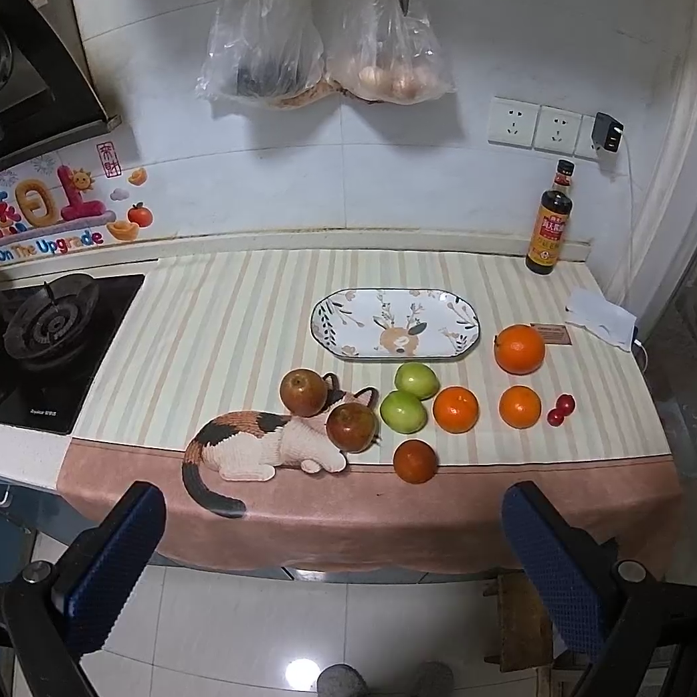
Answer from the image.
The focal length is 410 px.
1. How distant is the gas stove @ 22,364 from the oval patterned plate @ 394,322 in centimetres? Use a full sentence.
In the real scene, the oval patterned plate @ 394,322 and the gas stove @ 22,364 are separated by 74.7 centimetres, point to point.
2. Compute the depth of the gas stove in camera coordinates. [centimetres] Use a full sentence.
The range from the camera to the gas stove is 67.4 centimetres.
